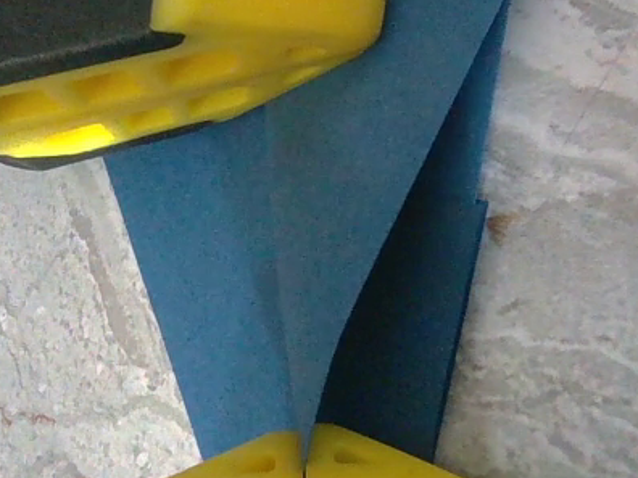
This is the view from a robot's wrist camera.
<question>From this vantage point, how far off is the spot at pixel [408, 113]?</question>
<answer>9.7cm</answer>
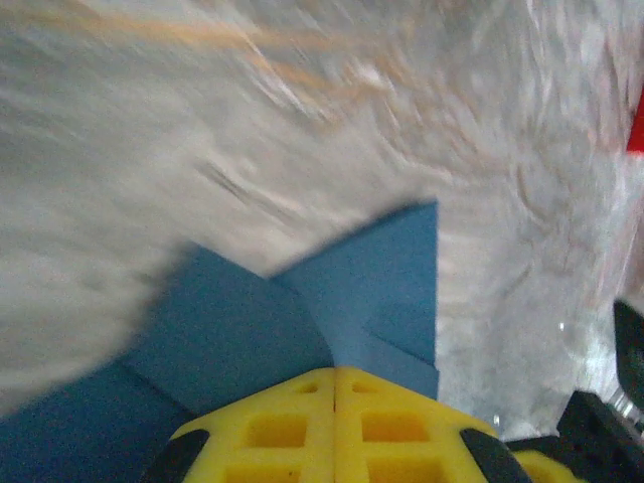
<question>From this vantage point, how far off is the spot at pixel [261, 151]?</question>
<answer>6.6cm</answer>
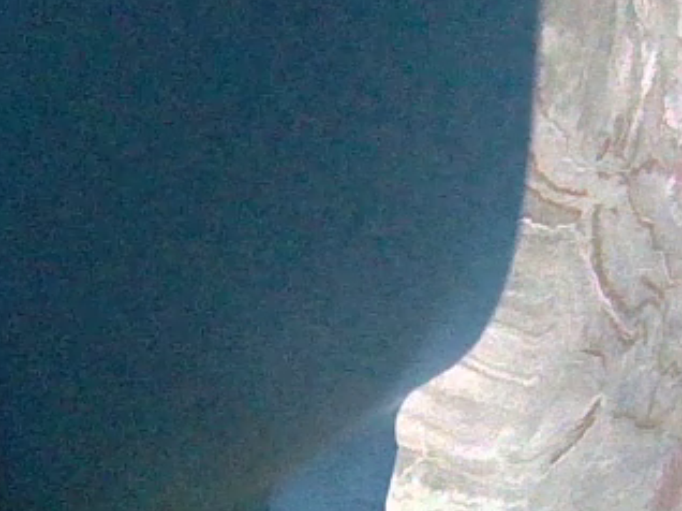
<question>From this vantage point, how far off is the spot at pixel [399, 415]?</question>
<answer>11.4cm</answer>
